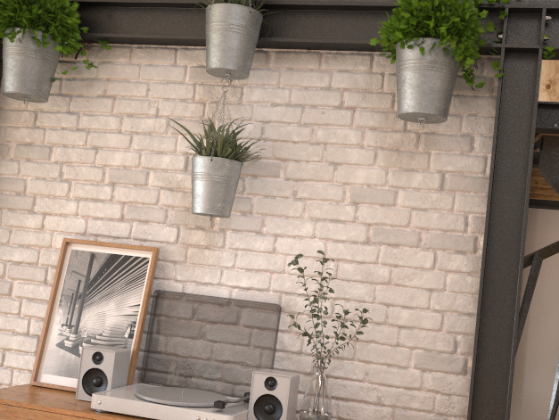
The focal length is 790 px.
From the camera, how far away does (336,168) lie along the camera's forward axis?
9.66 ft

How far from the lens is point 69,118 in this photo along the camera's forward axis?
3300 millimetres

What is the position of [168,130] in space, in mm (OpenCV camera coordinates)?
(-442, -315, 3165)

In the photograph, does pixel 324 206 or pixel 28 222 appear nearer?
pixel 324 206

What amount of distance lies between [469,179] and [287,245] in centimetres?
71

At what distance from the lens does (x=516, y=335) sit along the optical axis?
2.60 meters

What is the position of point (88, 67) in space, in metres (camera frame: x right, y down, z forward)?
(-0.76, -0.57, 3.18)

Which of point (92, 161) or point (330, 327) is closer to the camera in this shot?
point (330, 327)

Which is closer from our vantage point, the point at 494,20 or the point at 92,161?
the point at 494,20

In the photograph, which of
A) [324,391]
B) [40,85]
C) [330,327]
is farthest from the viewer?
[40,85]

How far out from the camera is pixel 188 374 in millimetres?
2987

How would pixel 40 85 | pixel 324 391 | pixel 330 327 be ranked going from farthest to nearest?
pixel 40 85, pixel 330 327, pixel 324 391

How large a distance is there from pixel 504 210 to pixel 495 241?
0.11 meters

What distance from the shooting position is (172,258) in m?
3.10

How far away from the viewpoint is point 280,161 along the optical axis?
3012mm

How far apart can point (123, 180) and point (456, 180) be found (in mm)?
1316

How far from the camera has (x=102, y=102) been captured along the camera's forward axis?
3265 millimetres

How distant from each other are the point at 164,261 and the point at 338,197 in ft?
2.41

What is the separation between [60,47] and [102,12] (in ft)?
0.88

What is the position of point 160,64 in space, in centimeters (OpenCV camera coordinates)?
(-48, -58, 321)

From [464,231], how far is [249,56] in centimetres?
100

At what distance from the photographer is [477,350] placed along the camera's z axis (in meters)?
2.66

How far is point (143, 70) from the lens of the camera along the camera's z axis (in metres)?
3.22
